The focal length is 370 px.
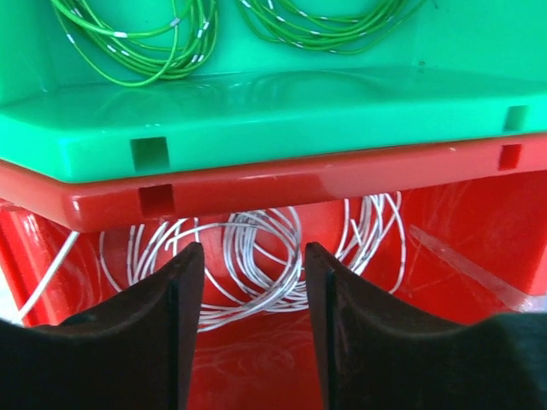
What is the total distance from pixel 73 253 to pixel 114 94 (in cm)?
5.4

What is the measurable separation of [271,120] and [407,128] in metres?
0.03

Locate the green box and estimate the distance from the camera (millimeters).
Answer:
(317,120), 79 millimeters

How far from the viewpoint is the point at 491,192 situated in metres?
0.13

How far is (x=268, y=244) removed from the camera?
0.18 metres

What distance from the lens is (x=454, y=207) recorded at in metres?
0.15

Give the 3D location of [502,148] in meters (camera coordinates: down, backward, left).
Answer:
(-0.015, -0.097, -0.059)

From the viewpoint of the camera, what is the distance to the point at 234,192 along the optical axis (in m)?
0.08

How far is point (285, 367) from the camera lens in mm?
169

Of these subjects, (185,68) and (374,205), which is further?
(374,205)

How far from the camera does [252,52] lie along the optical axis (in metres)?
0.14

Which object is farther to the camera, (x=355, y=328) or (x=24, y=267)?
(x=24, y=267)

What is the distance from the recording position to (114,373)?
0.06 metres

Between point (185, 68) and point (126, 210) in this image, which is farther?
point (185, 68)

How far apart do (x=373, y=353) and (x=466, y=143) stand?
0.06 meters

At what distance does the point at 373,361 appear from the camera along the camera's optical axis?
0.206 ft

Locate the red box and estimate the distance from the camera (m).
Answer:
(367, 175), 0.087 m

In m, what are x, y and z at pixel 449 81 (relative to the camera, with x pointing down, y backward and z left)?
(-0.038, -0.117, -0.055)

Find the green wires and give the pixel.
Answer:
[146,43]

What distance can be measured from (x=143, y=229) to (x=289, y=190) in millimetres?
94
